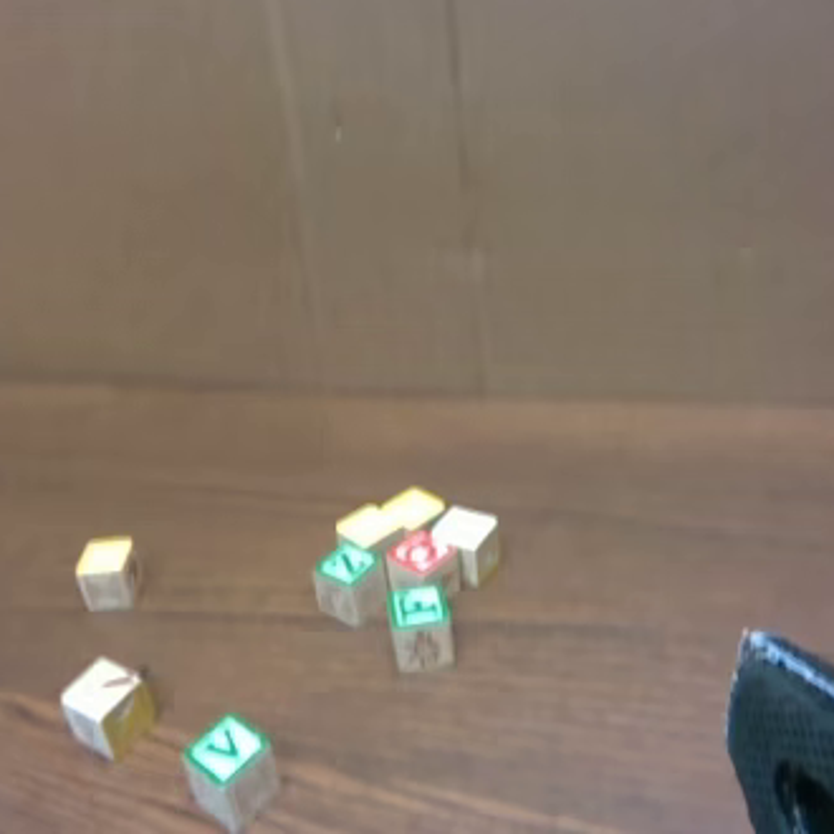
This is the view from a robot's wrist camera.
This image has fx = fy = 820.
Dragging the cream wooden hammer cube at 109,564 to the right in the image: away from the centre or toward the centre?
toward the centre
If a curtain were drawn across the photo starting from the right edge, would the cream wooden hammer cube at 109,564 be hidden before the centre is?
no
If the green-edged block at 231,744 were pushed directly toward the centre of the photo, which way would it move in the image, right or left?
right
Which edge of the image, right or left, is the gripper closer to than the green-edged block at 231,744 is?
right
